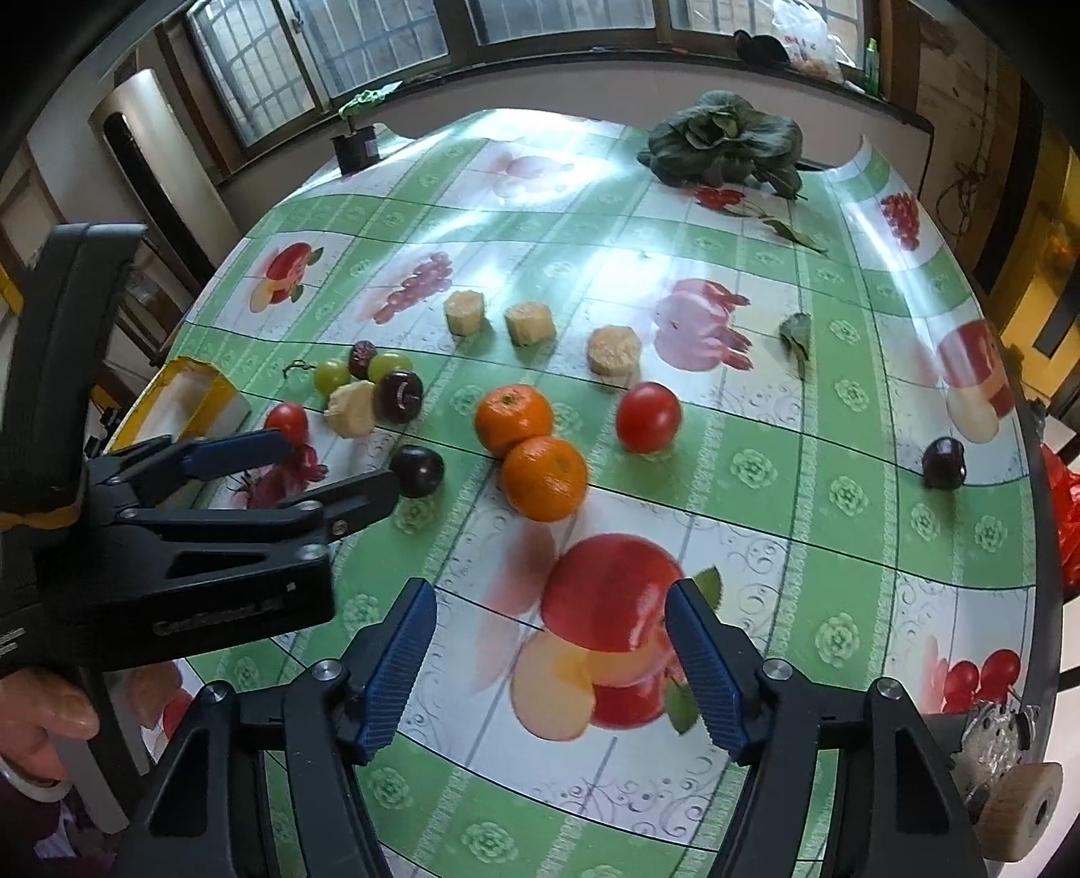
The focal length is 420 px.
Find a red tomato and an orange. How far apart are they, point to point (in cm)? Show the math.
Red tomato: pixel (650, 412), depth: about 17.4 cm
Orange: pixel (545, 473), depth: about 16.5 cm
Difference in the image plane: about 5.2 cm
Depth difference = 17.4 - 16.5 = 0.9 cm
Total distance = sqrt(difference in the image plane^2 + depth difference^2) = sqrt(5.2^2 + 0.9^2) = 5.3 cm
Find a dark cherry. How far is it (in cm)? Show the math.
Pixel: (418, 467)
Edge pixels: (416, 445), (416, 498)
Apparent size = 498 - 445 = 53 px
Actual size: about 2.5 cm
Distance from the camera = focal length * actual size / apparent size = 420 * 2.5 / 53 = 19.8 cm
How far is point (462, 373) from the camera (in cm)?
23.7
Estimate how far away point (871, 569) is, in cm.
14.3
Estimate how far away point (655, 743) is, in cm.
13.2
